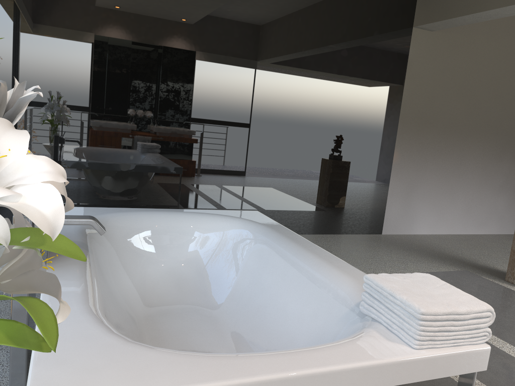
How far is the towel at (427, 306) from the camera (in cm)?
152.3
